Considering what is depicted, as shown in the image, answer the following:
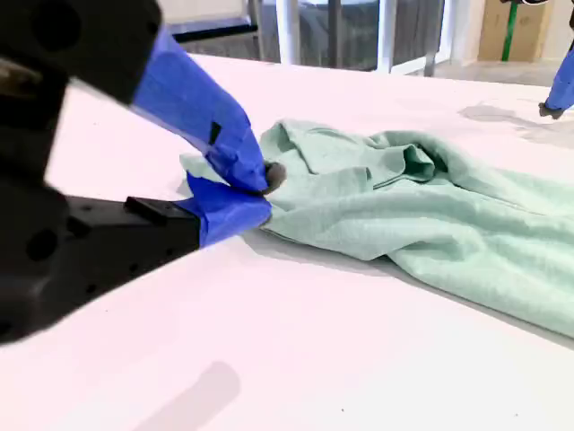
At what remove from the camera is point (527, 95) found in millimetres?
339

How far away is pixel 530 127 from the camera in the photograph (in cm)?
28.4
